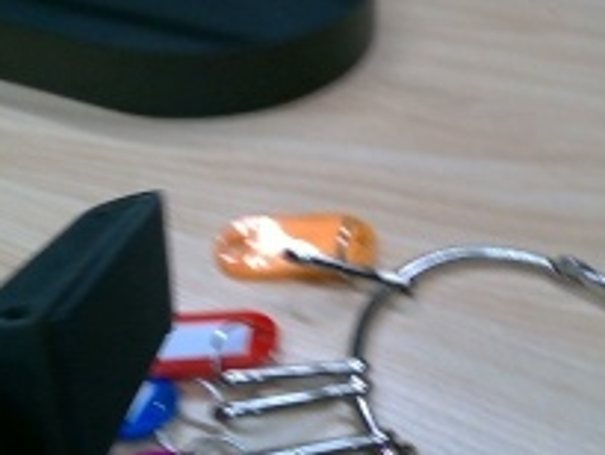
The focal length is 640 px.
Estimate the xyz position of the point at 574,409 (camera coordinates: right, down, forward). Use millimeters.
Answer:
(68, 46, 157)

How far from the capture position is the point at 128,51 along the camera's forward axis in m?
0.23

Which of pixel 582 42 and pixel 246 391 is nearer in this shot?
pixel 246 391

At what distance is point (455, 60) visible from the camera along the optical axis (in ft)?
0.91

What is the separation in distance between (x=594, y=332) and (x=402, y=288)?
0.06 meters

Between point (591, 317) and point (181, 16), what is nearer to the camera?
point (591, 317)

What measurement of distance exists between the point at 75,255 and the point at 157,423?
0.09m

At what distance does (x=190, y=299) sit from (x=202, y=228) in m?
0.03

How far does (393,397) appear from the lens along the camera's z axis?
16.1 centimetres

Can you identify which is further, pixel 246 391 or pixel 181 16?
pixel 181 16

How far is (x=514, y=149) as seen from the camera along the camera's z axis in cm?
23.2

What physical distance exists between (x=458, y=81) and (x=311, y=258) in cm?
12.4

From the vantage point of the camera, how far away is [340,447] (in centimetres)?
14.9

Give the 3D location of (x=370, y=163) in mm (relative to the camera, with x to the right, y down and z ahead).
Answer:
(25, -23, 228)

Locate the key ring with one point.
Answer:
(532,391)

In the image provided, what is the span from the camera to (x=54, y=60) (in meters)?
0.25

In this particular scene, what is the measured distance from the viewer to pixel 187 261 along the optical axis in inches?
7.79

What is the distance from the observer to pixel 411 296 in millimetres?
184
